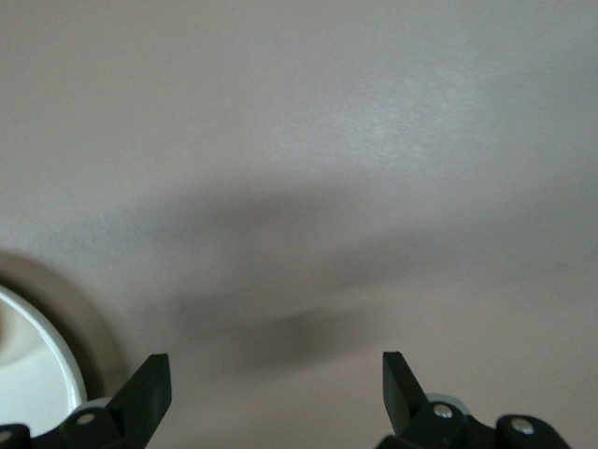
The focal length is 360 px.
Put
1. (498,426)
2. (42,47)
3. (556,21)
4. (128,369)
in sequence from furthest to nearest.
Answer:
(128,369) > (42,47) > (556,21) > (498,426)

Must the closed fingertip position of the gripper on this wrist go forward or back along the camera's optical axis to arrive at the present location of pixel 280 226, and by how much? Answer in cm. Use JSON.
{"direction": "forward", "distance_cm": 7.2}

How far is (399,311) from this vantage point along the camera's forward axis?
239mm

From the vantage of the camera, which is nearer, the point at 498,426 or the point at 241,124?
the point at 498,426

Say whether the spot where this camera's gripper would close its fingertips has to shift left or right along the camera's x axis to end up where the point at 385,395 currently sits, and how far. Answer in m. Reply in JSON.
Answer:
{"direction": "right", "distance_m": 0.045}

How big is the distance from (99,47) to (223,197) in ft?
0.401

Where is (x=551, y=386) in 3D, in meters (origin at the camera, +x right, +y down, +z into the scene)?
(0.168, 0.108, 0.240)

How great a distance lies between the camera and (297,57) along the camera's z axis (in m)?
0.220

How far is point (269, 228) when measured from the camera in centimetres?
23.7

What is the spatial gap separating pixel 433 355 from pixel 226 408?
0.491 feet

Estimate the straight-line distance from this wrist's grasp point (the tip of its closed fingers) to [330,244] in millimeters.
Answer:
91

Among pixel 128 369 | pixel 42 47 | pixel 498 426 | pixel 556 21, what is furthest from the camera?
pixel 128 369

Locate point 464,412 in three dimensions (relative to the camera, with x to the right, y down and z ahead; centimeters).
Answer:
(4.8, 5.5, 10.5)

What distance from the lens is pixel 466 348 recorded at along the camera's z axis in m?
0.239

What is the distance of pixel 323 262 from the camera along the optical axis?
0.781 feet

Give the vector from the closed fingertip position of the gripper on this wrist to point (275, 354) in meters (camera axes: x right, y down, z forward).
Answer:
(-0.007, 0.029, 0.086)

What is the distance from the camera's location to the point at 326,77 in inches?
8.69

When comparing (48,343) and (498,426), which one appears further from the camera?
(48,343)

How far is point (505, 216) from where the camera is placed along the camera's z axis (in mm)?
225

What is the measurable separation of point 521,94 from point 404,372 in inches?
7.24

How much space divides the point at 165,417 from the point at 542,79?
1.101 feet

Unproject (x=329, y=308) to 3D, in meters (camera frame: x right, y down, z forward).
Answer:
(0.019, 0.055, 0.242)

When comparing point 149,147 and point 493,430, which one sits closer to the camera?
point 493,430

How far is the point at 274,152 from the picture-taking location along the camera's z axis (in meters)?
0.229

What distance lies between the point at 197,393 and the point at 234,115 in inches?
7.66

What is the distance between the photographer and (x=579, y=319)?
232 mm

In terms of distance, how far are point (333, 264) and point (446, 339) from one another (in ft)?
0.297
